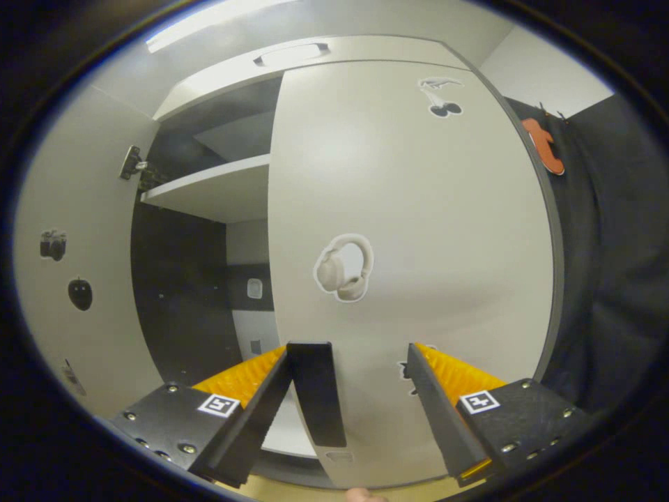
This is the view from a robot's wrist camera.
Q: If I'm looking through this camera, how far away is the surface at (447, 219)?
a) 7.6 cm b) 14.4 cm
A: b) 14.4 cm
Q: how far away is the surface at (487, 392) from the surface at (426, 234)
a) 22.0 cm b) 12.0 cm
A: b) 12.0 cm
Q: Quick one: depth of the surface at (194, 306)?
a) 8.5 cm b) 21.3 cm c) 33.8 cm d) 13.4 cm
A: c) 33.8 cm
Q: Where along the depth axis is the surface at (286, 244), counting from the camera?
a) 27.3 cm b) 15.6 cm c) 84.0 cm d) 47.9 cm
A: b) 15.6 cm
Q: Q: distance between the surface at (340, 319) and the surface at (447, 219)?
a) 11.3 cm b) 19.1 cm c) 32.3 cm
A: a) 11.3 cm
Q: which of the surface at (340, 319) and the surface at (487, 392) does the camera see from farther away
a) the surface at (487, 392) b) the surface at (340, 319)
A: b) the surface at (340, 319)
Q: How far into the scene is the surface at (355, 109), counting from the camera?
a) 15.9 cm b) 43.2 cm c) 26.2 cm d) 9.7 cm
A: a) 15.9 cm
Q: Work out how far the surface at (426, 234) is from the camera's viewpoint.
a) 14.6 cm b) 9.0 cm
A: a) 14.6 cm
